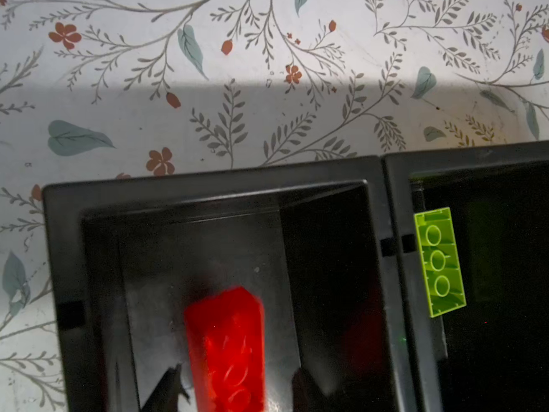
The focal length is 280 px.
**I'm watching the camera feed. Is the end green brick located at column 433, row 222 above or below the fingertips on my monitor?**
Above.

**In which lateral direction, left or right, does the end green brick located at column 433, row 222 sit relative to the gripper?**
Right.

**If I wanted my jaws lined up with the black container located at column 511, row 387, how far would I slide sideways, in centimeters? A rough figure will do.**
Right: 17cm.

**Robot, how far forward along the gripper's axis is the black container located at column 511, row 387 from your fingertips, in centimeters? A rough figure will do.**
5cm.

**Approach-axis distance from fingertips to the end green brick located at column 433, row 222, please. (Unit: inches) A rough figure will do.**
4in.

